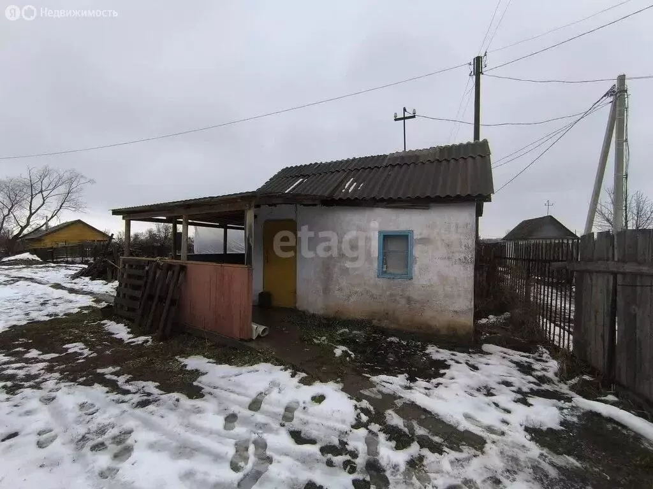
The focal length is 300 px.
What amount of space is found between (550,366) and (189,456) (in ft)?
16.0

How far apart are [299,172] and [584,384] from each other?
7.89m

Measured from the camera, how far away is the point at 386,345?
5.21 meters

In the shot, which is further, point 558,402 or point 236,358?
point 236,358

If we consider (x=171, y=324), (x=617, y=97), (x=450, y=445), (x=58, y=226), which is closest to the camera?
(x=450, y=445)

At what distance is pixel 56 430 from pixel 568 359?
6147 mm

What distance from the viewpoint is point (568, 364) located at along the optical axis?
13.3 ft

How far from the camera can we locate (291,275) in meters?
7.21

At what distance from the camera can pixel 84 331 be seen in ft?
19.6

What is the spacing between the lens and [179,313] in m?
6.02

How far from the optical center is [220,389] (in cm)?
363

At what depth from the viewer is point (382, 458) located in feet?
8.20

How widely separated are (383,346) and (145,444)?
3.65 metres

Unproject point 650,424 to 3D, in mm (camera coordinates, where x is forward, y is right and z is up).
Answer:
(2826, 3085, -1714)

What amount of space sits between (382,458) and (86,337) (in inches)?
231

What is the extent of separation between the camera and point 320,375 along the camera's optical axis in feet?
13.1

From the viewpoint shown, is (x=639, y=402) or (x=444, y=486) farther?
(x=639, y=402)

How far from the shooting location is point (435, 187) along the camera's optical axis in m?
5.90

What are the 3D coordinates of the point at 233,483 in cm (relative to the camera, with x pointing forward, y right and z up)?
(219, -68, -176)

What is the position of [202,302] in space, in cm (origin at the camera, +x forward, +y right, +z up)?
(566, -236, -111)

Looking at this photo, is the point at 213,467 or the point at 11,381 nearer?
the point at 213,467

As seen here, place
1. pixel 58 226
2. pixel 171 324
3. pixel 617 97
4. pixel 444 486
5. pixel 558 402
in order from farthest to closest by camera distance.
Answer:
pixel 58 226, pixel 617 97, pixel 171 324, pixel 558 402, pixel 444 486

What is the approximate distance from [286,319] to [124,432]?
149 inches
